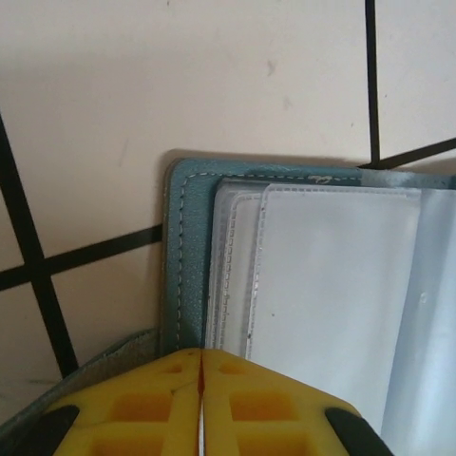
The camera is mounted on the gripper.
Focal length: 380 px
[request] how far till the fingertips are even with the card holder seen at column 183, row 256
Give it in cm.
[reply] around 0.7 cm
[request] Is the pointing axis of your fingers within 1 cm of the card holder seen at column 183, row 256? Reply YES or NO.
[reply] NO
